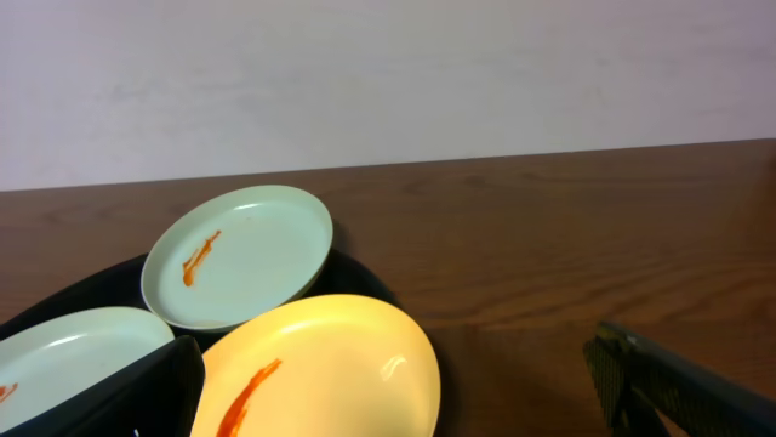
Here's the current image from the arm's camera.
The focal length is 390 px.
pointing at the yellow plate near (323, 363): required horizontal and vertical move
4.4 cm to the left, then 13.8 cm down
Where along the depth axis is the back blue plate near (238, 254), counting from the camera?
39.1 cm
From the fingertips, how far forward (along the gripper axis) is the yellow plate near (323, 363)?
13.7 cm
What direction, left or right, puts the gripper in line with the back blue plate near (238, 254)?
left
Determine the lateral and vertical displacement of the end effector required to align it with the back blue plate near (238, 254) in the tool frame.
14.7 cm to the left, then 12.5 cm down
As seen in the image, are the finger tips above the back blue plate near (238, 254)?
no
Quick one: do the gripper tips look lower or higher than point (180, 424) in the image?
higher
